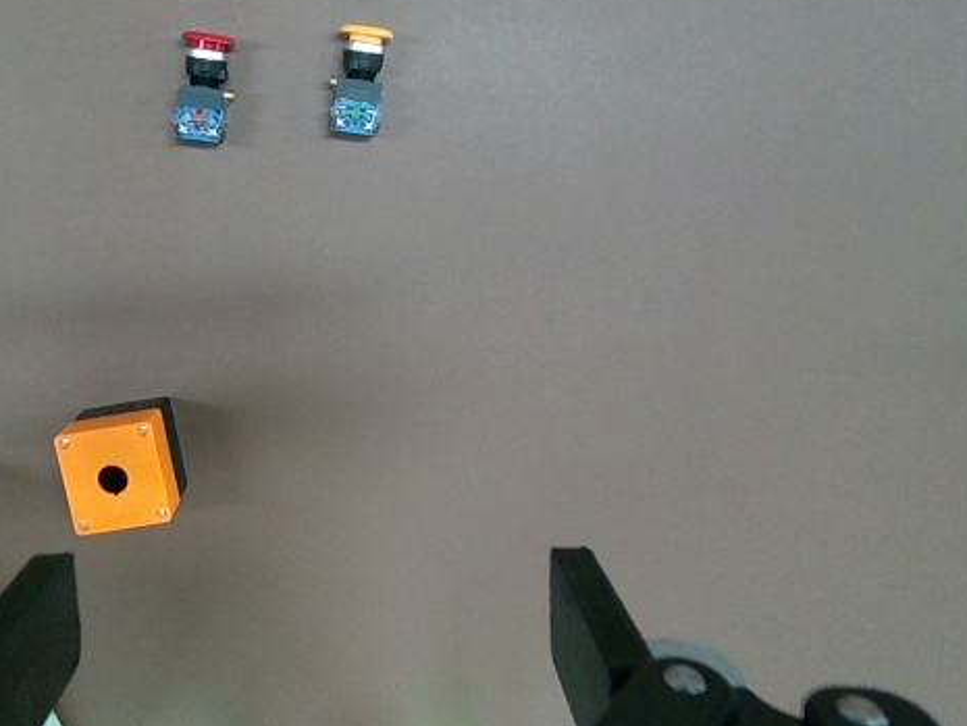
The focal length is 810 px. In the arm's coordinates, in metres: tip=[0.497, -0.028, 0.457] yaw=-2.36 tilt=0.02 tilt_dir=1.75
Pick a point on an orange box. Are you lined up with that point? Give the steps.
Orange box: at (119, 454)
Where the gripper would land: (353, 270)
Offset right in the picture ≈ -0.169 m
Offset up in the picture ≈ -0.122 m
Picture right, in the arm's axes = (cos(yaw), sin(yaw)) = (cos(-2.36), sin(-2.36)) = (-0.710, -0.704)
Picture up, in the arm's axes = (-sin(yaw), cos(yaw)) = (0.704, -0.710)
Move = offset right * picture right + offset up * picture up = -0.169 * (-0.710, -0.704) + (-0.122) * (0.704, -0.710) = (0.034, 0.206) m
New position = tip + move = (0.497, -0.028) + (0.034, 0.206) = (0.531, 0.178) m
Distance to move = sqrt(0.034^2 + 0.206^2) = 0.209 m
Lined up (within 0.02 m)? 0.209 >= 0.02, so no
